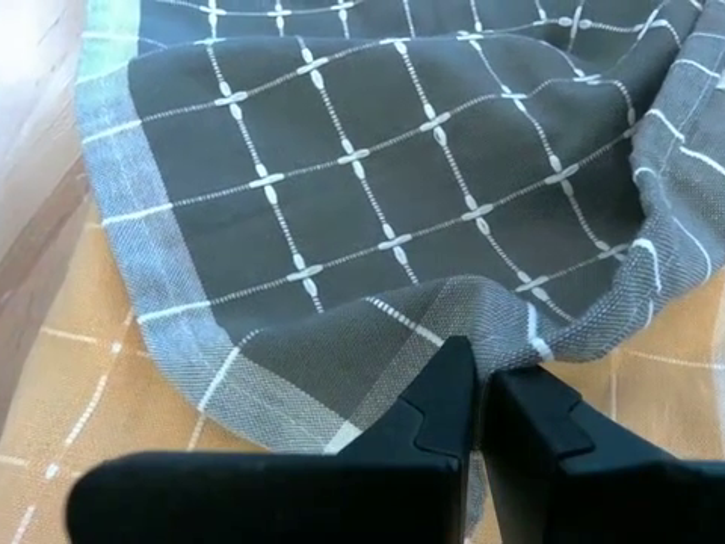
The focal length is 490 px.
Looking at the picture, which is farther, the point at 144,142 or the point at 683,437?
the point at 144,142

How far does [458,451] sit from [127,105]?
0.544 feet

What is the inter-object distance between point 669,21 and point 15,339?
271 millimetres

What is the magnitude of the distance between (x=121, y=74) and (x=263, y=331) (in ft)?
0.352

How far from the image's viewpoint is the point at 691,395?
0.459 ft

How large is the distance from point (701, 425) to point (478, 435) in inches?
3.66

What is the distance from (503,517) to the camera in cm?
7.9

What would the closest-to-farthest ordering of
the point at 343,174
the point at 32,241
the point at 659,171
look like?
the point at 659,171 → the point at 343,174 → the point at 32,241

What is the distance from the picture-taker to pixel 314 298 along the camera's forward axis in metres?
0.151

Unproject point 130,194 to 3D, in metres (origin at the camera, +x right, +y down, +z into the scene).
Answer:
(-0.073, -0.025, 0.164)

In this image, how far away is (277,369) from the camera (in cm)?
13.9

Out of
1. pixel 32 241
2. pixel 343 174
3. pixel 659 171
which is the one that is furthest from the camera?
pixel 32 241

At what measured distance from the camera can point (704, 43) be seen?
0.142m

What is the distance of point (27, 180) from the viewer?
234 mm

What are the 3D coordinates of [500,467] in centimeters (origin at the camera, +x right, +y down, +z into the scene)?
(2.3, 3.3, 8.0)

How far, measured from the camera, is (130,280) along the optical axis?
0.510 feet

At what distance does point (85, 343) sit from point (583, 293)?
5.89 inches

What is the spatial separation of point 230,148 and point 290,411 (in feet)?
0.293

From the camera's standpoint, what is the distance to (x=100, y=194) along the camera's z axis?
0.542 ft

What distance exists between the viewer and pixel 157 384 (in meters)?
0.151

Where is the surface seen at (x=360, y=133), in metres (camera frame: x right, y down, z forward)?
(0.000, -0.047, 0.168)

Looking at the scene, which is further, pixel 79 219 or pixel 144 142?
pixel 79 219
